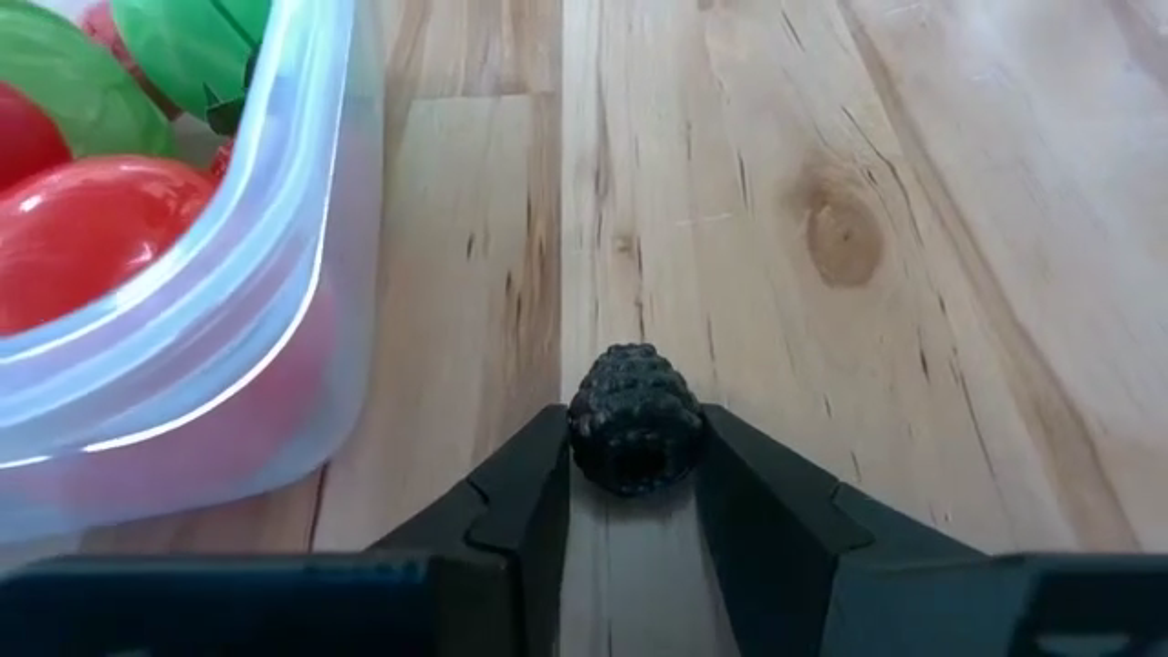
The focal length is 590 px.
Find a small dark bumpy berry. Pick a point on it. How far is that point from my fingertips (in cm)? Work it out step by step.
Where the fingertips would meet: pixel (643, 438), depth ≈ 11.0 cm
Small dark bumpy berry: pixel (636, 420), depth ≈ 9.3 cm
Ahead = object depth - fingertip depth = 9.3 - 11.0 = -1.7 cm
Right of the fingertips ≈ -0.3 cm
Down from the fingertips ≈ -0.6 cm
Straight-line distance = √(ahead² + right² + down²) = √((-1.7)² + (-0.3)² + (-0.6)²) = 1.8 cm
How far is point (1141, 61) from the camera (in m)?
0.17
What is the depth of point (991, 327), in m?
0.12
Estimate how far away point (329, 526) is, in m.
0.10
